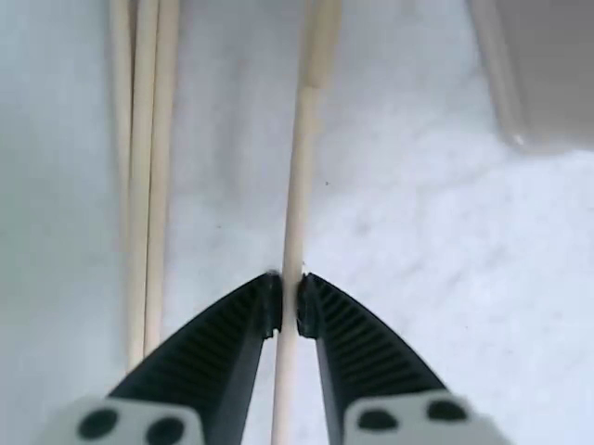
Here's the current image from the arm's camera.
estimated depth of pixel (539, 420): 197 mm
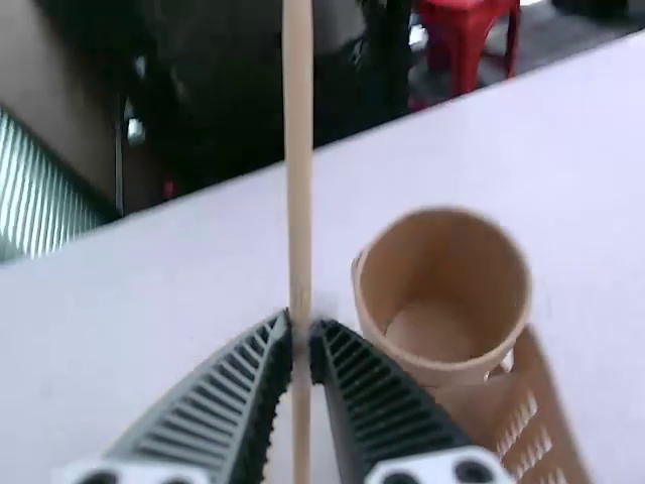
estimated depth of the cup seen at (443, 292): 259 mm
